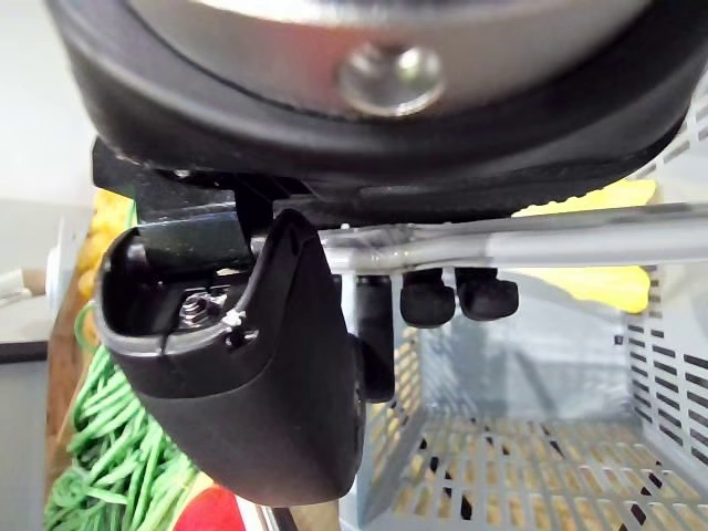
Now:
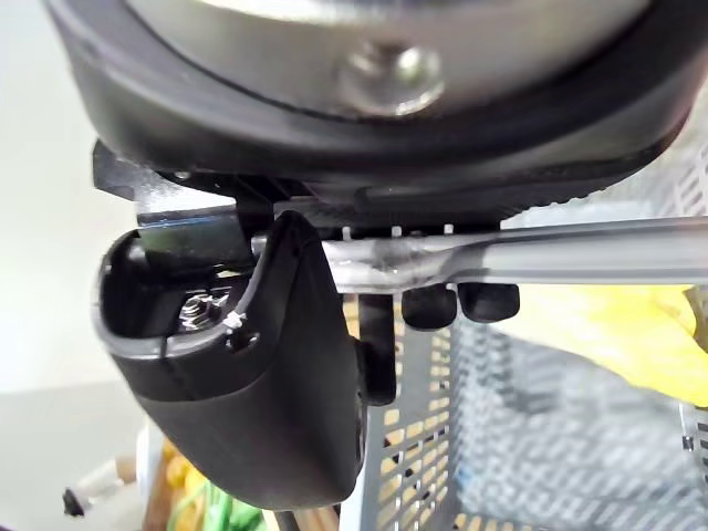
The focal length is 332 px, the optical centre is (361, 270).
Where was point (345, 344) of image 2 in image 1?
on the gripper
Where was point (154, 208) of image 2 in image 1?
moved
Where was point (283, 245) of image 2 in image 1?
on the gripper
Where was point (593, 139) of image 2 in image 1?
on the gripper
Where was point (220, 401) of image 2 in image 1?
on the gripper
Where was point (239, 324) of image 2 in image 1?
moved
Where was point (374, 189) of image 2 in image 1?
on the gripper
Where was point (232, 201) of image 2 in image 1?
moved
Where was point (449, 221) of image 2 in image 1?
on the gripper
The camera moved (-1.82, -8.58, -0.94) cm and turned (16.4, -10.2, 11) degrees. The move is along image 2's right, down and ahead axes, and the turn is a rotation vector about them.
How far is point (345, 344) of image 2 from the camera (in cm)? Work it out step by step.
In image 1: it moves with the camera, so can't triangulate
Depth ≈ 8.2 cm
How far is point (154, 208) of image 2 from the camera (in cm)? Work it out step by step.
In image 1: it moved, so can't triangulate
Depth ≈ 6.2 cm
